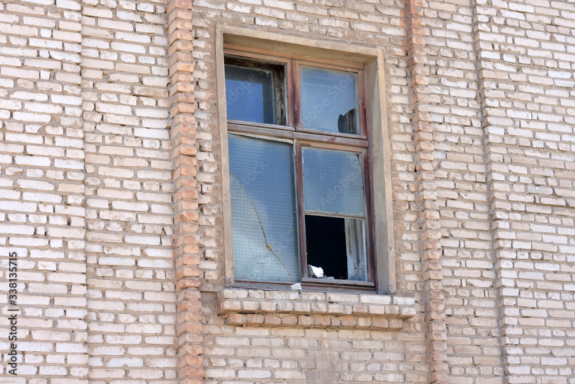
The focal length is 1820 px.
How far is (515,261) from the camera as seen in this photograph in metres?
14.0

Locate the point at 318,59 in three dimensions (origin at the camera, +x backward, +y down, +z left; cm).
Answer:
(-1422, -103, -24)

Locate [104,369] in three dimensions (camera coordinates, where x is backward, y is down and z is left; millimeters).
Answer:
(-11312, 1102, 1136)

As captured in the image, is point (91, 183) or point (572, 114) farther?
point (572, 114)

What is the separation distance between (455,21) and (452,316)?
9.02ft

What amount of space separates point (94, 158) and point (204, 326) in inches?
52.4

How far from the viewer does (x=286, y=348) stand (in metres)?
12.3

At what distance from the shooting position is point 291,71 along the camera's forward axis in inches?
551

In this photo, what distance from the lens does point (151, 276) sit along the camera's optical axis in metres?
11.9

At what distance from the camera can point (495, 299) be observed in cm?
1381

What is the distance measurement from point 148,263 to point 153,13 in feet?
6.69

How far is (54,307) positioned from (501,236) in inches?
165

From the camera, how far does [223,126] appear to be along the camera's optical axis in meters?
12.9

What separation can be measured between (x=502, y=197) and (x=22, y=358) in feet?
15.8

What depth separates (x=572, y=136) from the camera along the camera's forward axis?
49.3 ft

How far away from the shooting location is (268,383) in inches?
476

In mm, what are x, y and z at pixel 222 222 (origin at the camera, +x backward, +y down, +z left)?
(-12562, 211, 451)

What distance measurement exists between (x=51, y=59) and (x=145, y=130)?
2.82 feet

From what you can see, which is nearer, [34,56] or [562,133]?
[34,56]

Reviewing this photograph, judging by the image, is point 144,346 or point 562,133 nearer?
point 144,346

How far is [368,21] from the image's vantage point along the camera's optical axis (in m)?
14.4
